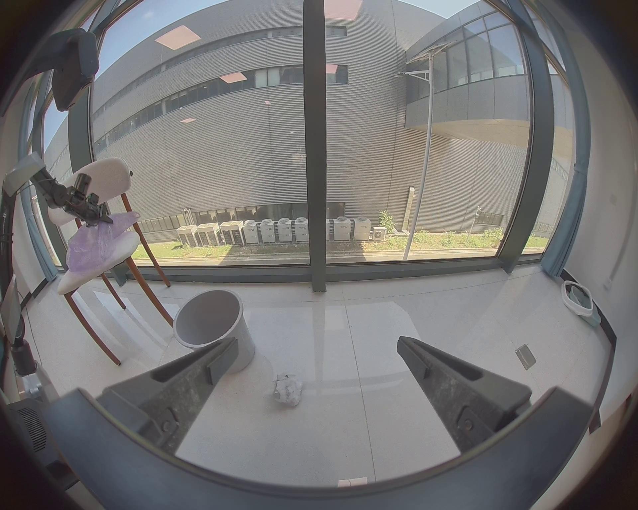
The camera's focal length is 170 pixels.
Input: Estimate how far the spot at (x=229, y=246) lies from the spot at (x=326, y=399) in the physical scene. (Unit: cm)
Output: 86.7
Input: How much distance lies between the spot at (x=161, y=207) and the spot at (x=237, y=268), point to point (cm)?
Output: 60.2
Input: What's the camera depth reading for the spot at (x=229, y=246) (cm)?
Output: 91.3
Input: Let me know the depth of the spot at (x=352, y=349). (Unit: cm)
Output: 58.9
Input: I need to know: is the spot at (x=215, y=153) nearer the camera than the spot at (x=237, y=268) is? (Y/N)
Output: Y
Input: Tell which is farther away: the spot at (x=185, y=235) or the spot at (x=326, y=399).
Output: spot at (x=185, y=235)
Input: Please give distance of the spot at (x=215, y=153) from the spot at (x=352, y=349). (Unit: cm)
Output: 103.0
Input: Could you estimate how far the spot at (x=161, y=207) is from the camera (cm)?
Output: 78.1
